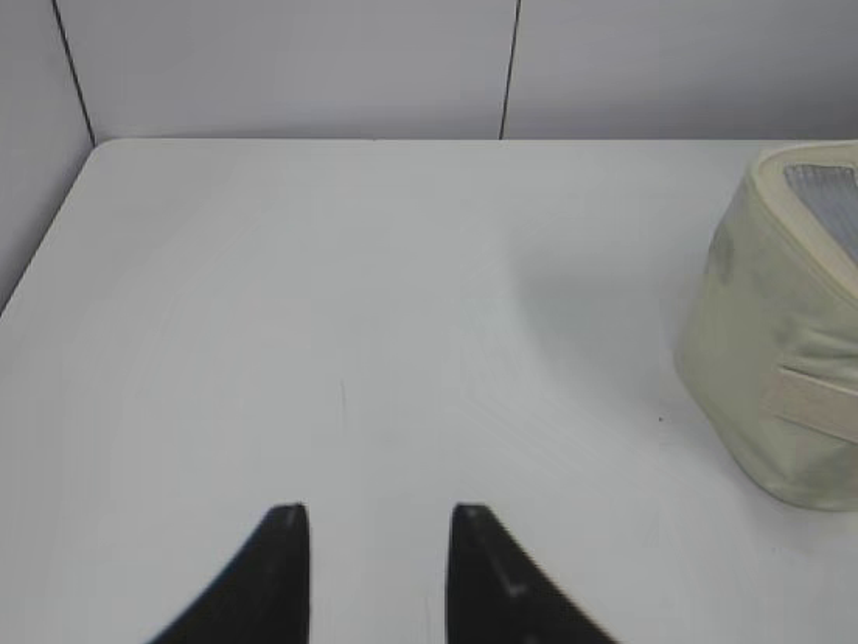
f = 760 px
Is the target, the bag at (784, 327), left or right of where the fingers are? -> Right.
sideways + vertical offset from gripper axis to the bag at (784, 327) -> Right: 19.9 cm, down: 4.7 cm.
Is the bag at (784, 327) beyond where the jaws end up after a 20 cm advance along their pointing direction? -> Yes.
